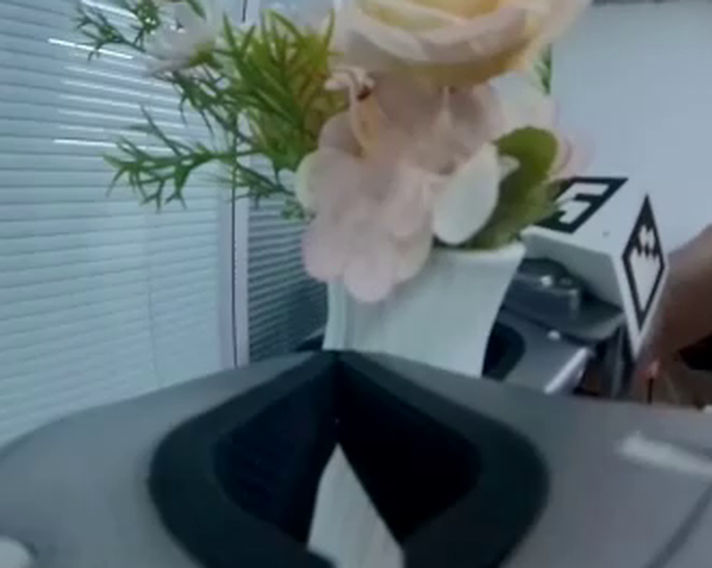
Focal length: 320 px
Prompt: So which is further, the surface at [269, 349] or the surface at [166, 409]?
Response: The surface at [269, 349] is further away.

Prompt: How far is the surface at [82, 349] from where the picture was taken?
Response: Maybe 42.5cm.

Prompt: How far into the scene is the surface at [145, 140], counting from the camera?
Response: The depth is 42.4cm.

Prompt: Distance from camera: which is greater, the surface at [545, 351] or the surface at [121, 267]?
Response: The surface at [121, 267] is deeper.

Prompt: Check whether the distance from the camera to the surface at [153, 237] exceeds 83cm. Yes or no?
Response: No

